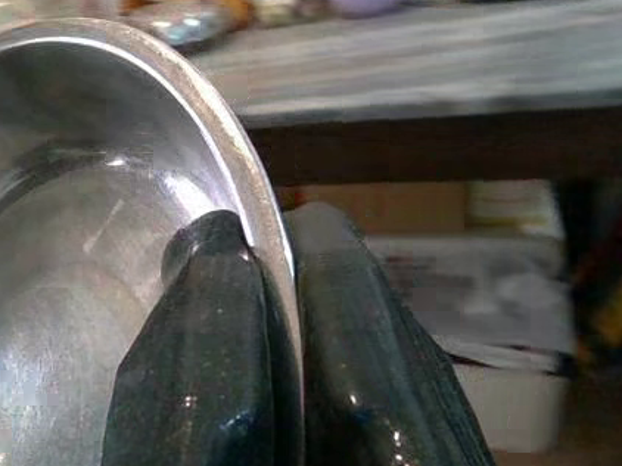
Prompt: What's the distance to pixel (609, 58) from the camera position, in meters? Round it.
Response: around 0.57 m

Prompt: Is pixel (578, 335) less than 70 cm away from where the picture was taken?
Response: nope

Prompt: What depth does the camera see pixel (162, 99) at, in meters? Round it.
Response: around 0.11 m

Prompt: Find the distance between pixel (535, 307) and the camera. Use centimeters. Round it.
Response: around 96 cm

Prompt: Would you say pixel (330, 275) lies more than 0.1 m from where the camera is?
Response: nope

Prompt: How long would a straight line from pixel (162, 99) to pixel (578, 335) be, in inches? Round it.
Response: around 46 in

